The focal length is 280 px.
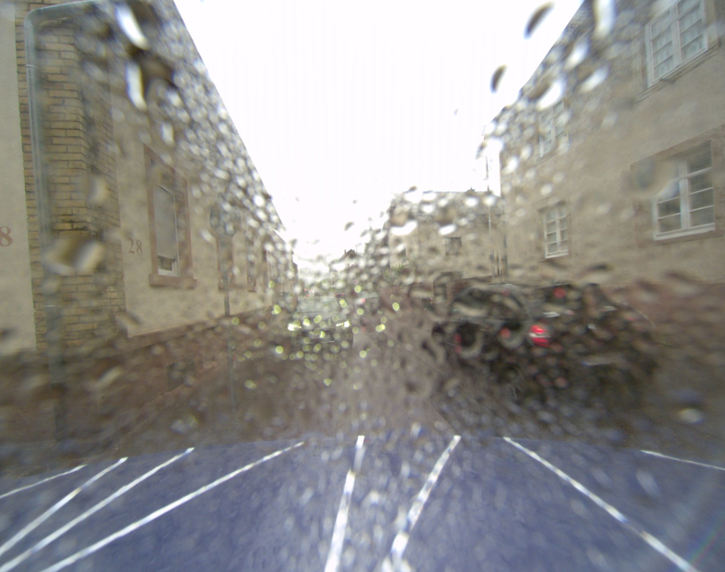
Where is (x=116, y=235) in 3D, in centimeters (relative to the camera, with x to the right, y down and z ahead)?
(-307, -63, 357)

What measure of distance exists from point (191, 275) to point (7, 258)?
2.76 m

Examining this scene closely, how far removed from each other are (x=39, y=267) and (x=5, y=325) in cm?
68

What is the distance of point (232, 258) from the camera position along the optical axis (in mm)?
8210

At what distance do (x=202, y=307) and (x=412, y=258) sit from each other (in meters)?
17.1

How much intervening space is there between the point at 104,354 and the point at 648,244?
9050 millimetres

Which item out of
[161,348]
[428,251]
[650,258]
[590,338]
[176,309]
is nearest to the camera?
[590,338]

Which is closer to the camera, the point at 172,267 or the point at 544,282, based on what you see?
the point at 172,267

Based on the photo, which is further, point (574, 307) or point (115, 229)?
point (115, 229)

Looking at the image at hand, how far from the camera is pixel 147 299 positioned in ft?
13.3

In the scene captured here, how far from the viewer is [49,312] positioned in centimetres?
281

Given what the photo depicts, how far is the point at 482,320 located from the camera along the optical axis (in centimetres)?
468

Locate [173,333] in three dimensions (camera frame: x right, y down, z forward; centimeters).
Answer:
(-312, 79, 467)

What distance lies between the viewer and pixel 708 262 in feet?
15.6

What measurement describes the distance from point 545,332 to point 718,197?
14.9ft

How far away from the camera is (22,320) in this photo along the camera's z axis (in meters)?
2.82

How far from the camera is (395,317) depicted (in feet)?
51.9

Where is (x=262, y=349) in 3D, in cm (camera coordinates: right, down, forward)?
(-310, 196, 873)

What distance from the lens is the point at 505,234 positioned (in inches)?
400

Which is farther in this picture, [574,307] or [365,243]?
[365,243]

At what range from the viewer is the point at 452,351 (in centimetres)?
525

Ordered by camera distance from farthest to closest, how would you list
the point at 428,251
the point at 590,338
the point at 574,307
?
the point at 428,251 → the point at 574,307 → the point at 590,338

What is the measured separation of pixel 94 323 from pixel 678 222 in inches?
359
